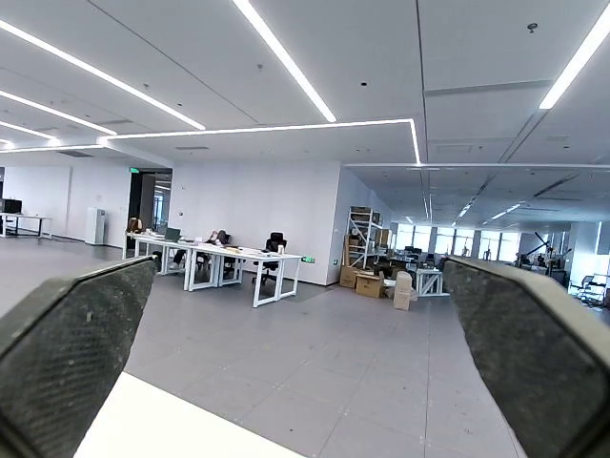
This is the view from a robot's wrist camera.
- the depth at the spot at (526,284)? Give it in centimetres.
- 6.5 centimetres
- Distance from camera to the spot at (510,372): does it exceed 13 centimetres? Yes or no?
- no
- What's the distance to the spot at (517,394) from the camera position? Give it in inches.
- 2.9 inches
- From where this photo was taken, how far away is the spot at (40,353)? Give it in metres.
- 0.059 metres
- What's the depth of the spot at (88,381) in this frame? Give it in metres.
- 0.072 metres
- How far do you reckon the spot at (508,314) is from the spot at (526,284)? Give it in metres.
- 0.010 metres
